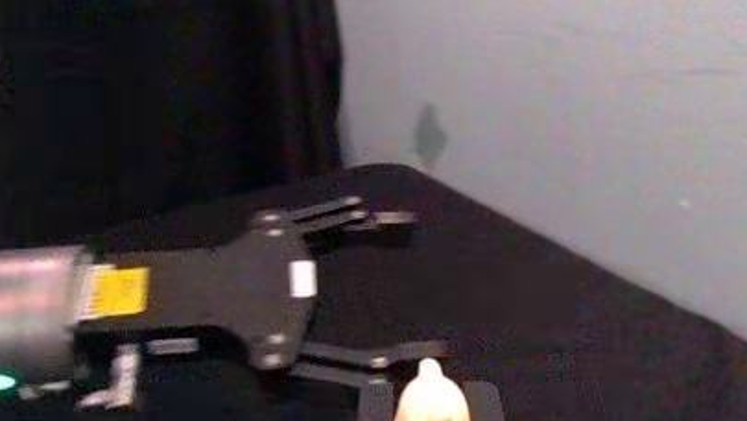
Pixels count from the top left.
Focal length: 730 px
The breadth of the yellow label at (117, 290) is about 2.3 cm.
